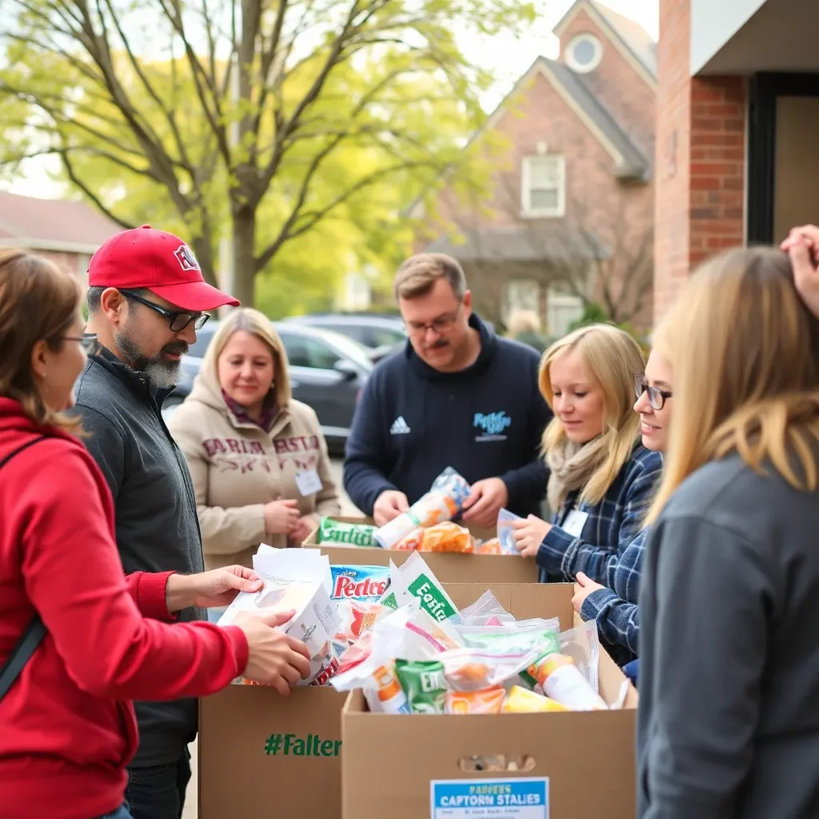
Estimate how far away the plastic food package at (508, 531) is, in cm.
289.6
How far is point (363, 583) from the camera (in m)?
2.477
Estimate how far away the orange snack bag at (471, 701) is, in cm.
177.5
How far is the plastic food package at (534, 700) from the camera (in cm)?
174.6
